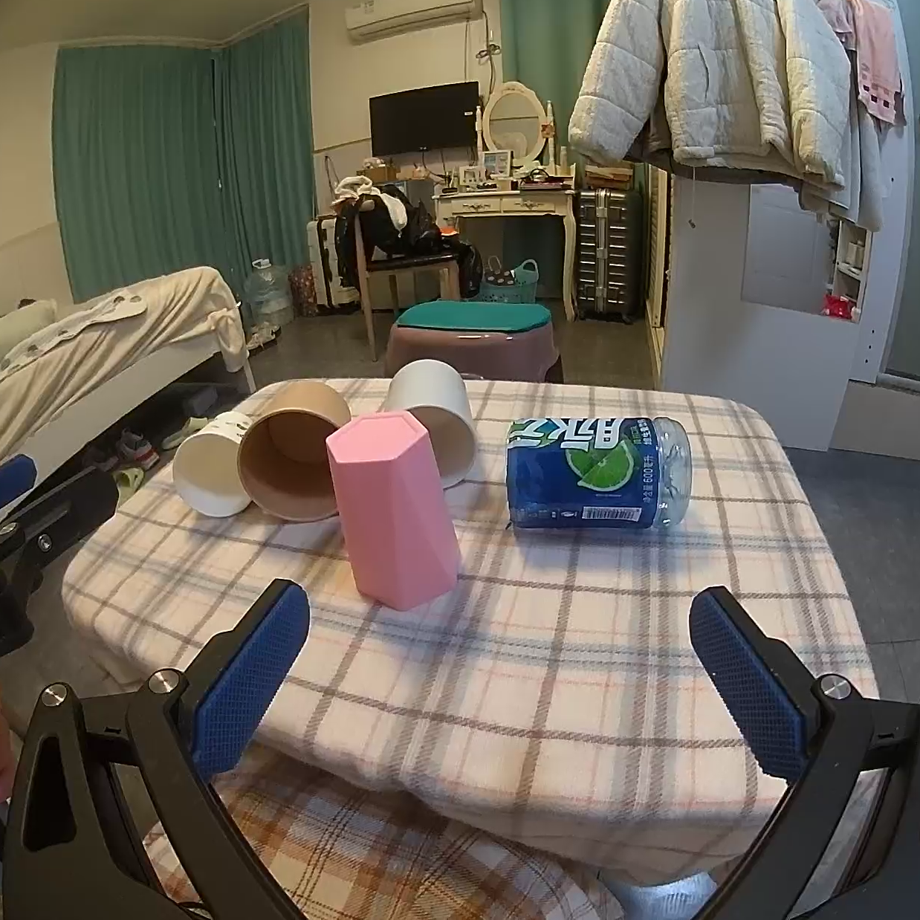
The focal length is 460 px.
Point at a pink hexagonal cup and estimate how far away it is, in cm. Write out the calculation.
Position in the image: (400, 536)
Edges: (342, 524), (443, 497)
Span in the image = sqrt((443 - 342)^2 + (524 - 497)^2) = 105 px
Physical span: about 5.4 cm
Depth = focal length * physical span / span in the image = 460 * 5.4 / 105 = 23.7 cm
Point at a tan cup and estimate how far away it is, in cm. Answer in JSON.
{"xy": [284, 472], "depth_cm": 33.6}
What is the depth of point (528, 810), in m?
0.15
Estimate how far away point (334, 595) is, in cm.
25.2
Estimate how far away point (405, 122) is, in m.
2.26
